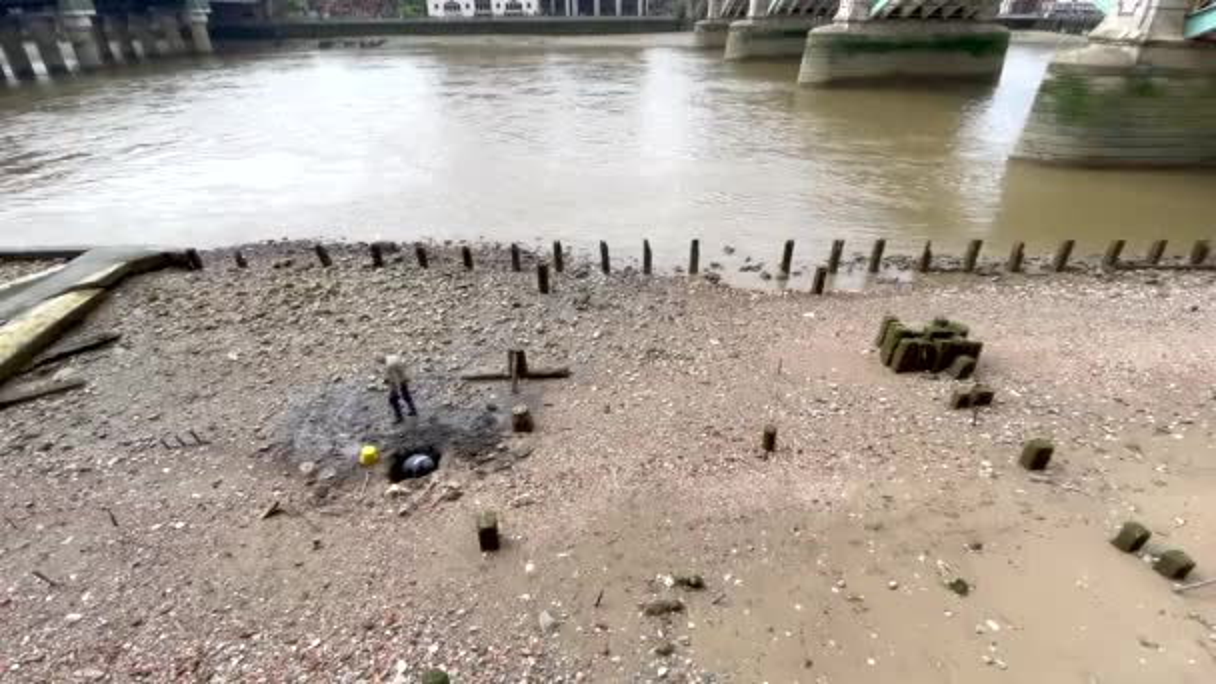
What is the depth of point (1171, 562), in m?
5.93
